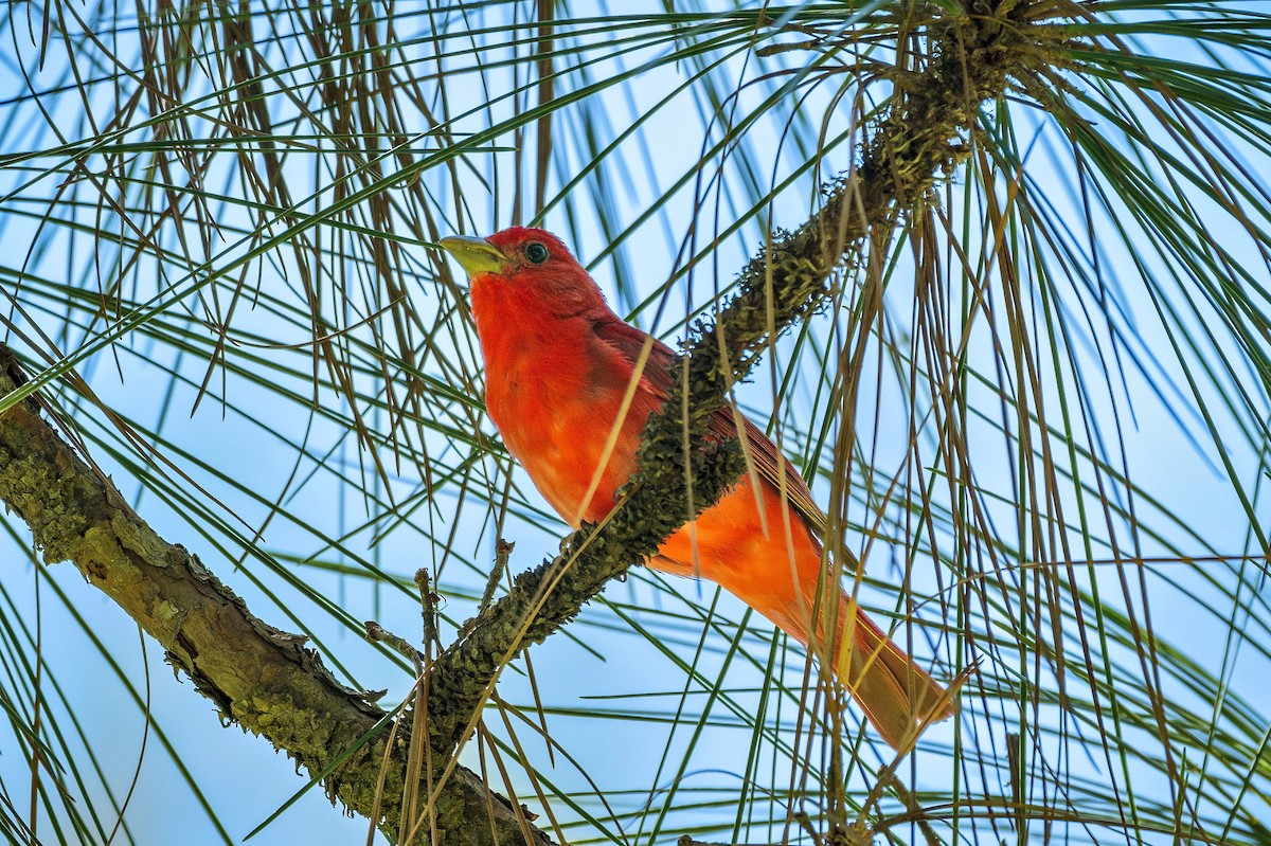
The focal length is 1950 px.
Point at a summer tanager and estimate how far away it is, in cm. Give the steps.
Pixel: (597, 433)
Opposite edges: (441, 243), (926, 723)
Span in the image = √((926 − 441)² + (723 − 243)²) = 682 px
Actual span ≈ 17.0 cm
Depth = focal length × actual span / span in the image = 1950 × 17.0 / 682 = 48.6 cm
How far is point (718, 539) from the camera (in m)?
0.490
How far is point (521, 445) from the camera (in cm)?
47.9
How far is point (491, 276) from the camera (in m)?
0.506
